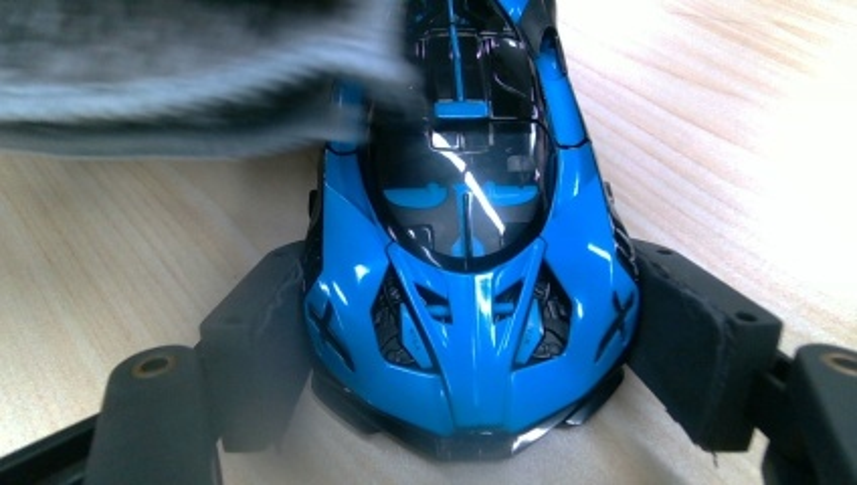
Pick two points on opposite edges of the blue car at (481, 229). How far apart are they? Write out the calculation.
True size ≈ 5.8 cm
Opposite edges: (310, 229), (623, 229)
Size in the image = 623 - 310 = 313 px
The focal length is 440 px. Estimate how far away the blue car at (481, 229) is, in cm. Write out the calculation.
Distance = focal length · true size / size in the image = 440 · 5.8 / 313 = 8.2 cm
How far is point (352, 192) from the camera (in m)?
0.083
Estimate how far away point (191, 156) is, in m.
0.131
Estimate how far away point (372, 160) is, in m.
0.085
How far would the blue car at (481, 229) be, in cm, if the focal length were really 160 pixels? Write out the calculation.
Distance = focal length · true size / size in the image = 160 · 5.8 / 313 = 3.0 cm
